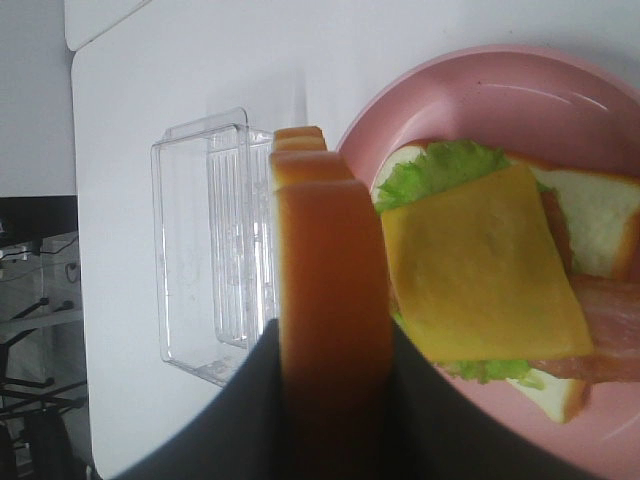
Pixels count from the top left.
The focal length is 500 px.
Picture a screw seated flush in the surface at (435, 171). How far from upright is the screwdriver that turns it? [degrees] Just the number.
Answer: 1
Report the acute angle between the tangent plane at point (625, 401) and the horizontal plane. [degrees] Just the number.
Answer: 14
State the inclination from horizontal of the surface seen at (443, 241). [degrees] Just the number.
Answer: 11
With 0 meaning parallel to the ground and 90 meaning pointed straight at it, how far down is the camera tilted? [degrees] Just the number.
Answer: 44
